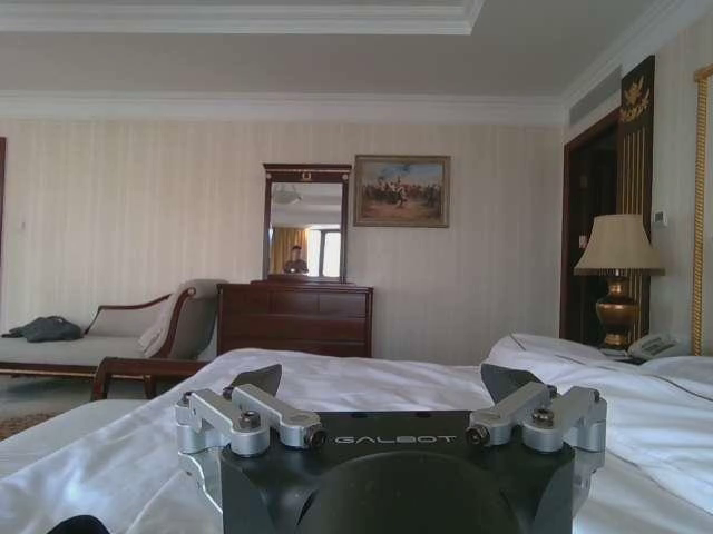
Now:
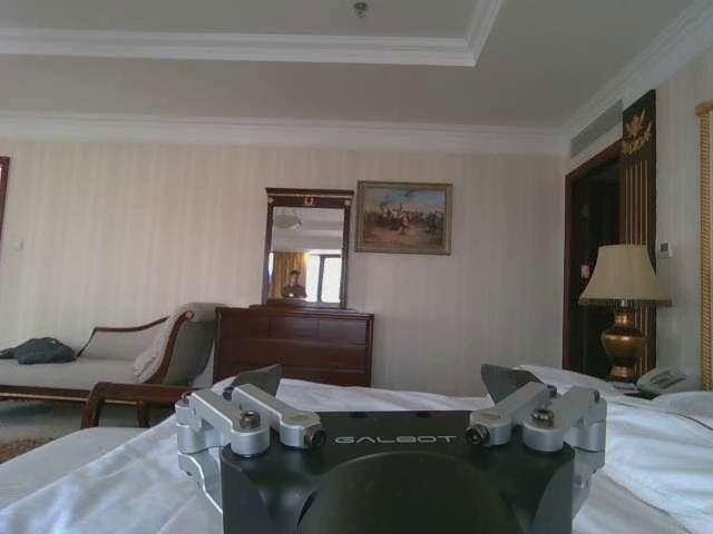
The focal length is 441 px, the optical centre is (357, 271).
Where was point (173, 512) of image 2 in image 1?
[176, 469]
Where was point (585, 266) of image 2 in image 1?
[583, 236]
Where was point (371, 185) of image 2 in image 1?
[369, 158]
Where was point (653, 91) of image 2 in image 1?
[652, 57]
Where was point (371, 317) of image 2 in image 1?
[370, 291]
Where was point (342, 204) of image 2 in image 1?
[340, 178]
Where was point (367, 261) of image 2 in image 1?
[365, 236]
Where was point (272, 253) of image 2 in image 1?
[271, 229]
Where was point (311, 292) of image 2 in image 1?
[312, 266]
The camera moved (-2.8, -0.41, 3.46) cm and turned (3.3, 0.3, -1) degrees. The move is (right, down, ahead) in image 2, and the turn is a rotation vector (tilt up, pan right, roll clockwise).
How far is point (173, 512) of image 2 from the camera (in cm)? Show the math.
Match in image 1: (176, 469)
Lens distortion: small
With the camera's turn undone = (176, 469) rotated by (-3.3, -0.3, 1) degrees = (164, 497)
Shift in y = 497 - 512 = -15 px
Pixels from centre = 497 - 271 = 226 px
Depth = (focal length × move down - pixels from centre × move ahead) / shift = (441 × (-0.41) - 226 × 3.46) / (-15) = (-180.81 - 781.96) / (-15) = -962.77 / (-15) = 64.2 cm
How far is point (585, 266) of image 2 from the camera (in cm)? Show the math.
Match in image 1: (583, 236)
Lens distortion: small
With the camera's turn undone = (583, 236) rotated by (-3.3, -0.3, 1) degrees = (580, 265)
Shift in x = 580 - 585 = -5 px, too small to triangulate
Depth by eye ≈ 337.5 cm
